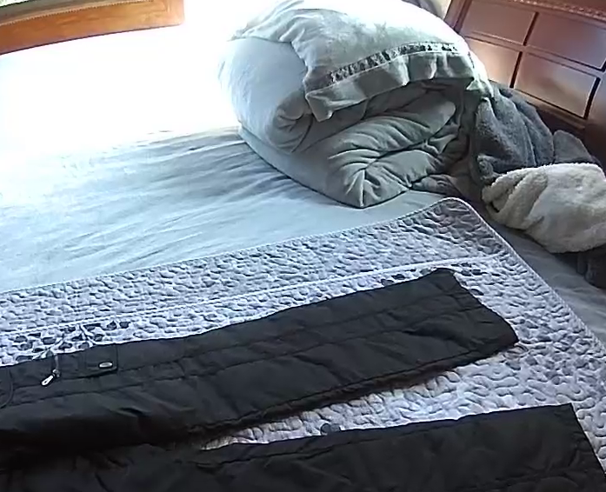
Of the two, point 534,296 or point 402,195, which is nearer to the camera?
point 534,296

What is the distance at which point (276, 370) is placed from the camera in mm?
648

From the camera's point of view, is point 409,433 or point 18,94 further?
point 18,94

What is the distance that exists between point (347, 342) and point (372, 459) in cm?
20.3

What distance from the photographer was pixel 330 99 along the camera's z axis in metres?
1.127

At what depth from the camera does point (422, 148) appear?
49.18 inches

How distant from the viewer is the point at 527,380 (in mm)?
663

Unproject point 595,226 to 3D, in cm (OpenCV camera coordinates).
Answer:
(54.9, -6.6, 89.8)

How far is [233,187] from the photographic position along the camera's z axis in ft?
4.188

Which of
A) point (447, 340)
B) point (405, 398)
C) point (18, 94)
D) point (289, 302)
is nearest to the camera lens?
point (405, 398)

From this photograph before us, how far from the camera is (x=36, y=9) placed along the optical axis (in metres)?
1.905

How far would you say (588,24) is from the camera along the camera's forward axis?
1264 millimetres

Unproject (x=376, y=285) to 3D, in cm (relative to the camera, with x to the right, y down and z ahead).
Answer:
(11.9, 6.2, 86.6)

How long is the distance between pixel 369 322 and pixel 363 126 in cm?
58.9

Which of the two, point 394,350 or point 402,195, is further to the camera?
point 402,195

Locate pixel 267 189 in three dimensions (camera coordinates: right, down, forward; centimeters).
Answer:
(-8.1, -13.4, 125.6)

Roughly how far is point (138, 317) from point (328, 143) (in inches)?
24.02

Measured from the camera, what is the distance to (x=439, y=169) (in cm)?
125.2

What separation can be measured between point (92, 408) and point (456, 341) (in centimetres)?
49.1

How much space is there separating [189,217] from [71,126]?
127.9 cm

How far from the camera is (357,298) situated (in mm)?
820

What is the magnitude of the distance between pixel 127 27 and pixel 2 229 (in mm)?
1246

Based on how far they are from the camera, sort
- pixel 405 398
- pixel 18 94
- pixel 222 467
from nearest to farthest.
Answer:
pixel 222 467, pixel 405 398, pixel 18 94
